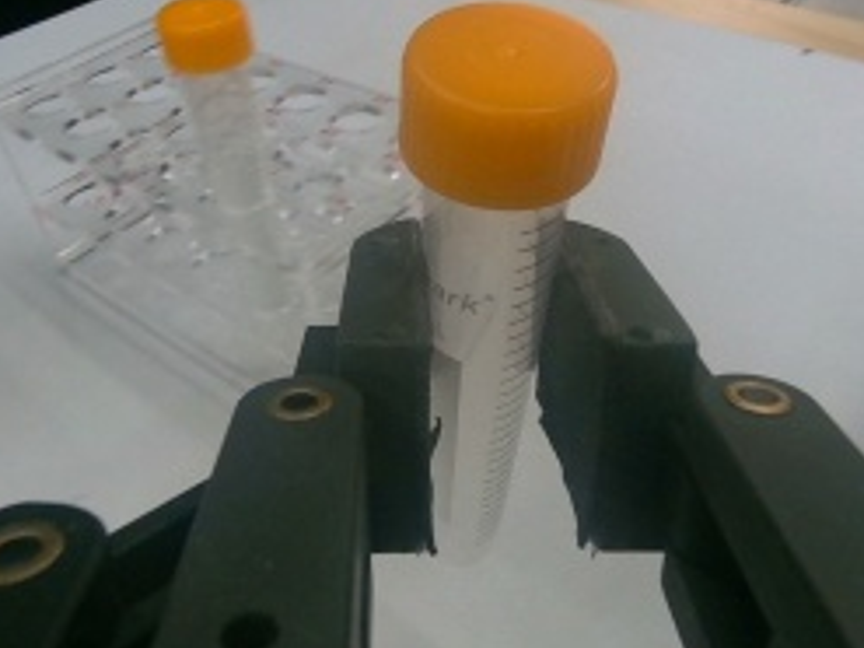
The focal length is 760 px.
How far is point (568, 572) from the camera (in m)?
0.20
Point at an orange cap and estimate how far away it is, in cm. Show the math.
Pixel: (508, 68)
Edge pixels: (405, 101), (611, 111)
Size in pixels = sqrt((611 - 405)**2 + (111 - 101)**2) = 206 px
True size ~ 1.8 cm
Depth = focal length * true size / size in pixels = 760 * 1.8 / 206 = 6.6 cm
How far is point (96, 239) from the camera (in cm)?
29.8
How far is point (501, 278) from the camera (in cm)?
7.8
